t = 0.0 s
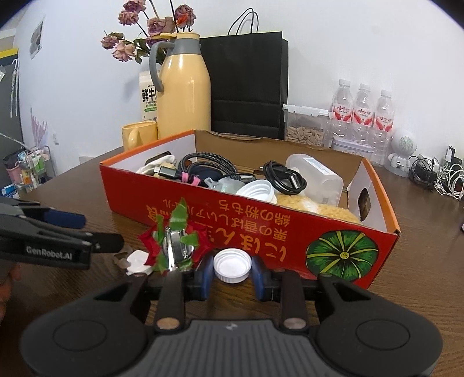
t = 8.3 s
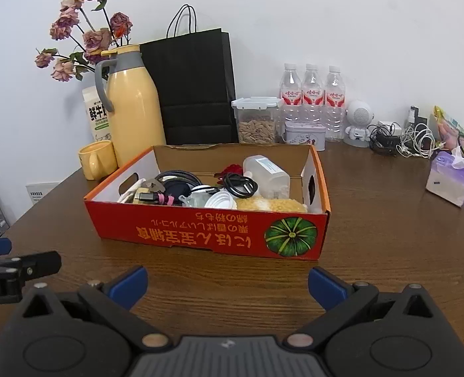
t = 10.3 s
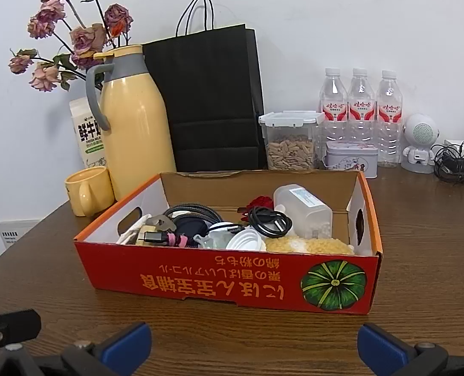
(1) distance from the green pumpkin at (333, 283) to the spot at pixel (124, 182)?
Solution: 18.3 inches
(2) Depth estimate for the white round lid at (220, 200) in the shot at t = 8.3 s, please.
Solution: 11.6 inches
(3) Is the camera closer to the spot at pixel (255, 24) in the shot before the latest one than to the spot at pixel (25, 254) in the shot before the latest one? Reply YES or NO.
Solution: NO
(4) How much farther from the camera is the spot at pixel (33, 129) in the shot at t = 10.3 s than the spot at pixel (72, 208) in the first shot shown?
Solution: 25.6 inches
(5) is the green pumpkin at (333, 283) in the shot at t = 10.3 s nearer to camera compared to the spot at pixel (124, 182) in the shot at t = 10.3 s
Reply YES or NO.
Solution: YES
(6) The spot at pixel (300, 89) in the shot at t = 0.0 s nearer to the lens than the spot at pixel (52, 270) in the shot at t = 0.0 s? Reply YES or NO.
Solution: NO
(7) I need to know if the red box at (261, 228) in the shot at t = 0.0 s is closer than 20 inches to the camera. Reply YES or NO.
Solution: YES
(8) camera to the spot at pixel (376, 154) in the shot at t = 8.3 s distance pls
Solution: 23.0 inches
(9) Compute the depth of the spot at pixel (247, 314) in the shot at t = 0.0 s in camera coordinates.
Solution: 5.9 inches
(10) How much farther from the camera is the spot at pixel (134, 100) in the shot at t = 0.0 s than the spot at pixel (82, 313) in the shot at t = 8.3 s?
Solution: 27.5 inches
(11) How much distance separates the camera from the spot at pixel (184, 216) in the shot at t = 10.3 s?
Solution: 16.7 inches
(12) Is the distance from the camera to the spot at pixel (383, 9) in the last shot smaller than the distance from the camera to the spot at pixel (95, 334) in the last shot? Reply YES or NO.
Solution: NO
